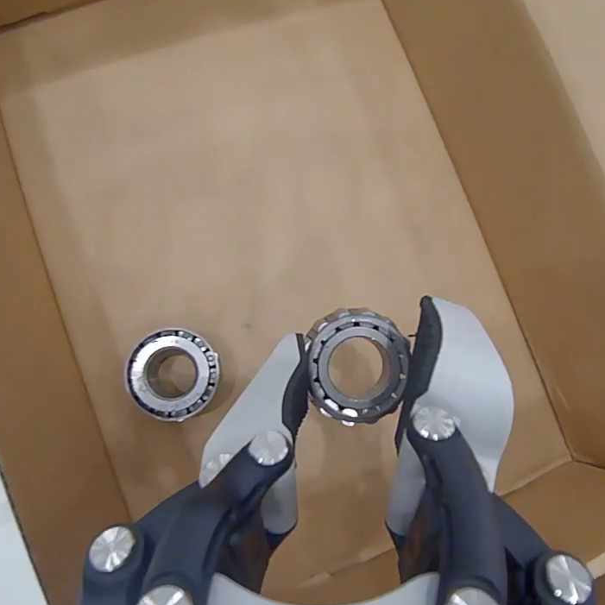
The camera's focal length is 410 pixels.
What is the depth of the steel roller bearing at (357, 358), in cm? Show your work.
Physical span ~ 3.4 cm
Edges: (353, 309), (363, 424)
Span in the image = sqrt((363 - 353)**2 + (424 - 309)**2) = 115 px
Depth = focal length * physical span / span in the image = 410 * 3.4 / 115 = 12.1 cm
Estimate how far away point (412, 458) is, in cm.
8.6
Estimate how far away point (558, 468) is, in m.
0.189
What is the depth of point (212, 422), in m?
0.180
